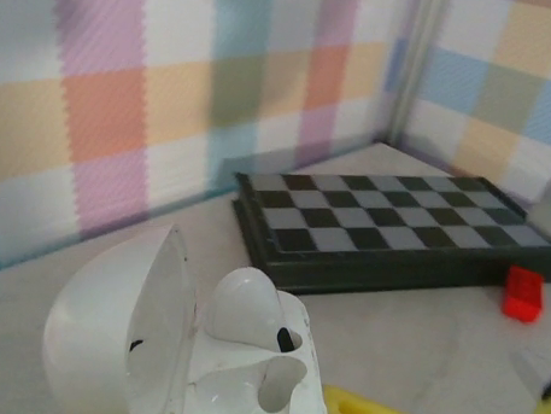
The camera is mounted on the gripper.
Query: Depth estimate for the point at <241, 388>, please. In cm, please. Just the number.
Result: 6.4
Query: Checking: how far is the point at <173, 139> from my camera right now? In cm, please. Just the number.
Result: 55.5
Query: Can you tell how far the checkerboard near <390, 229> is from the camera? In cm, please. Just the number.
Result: 52.3
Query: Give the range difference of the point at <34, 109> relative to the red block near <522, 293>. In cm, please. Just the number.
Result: -6.7
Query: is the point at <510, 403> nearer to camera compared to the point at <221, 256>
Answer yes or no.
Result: Yes
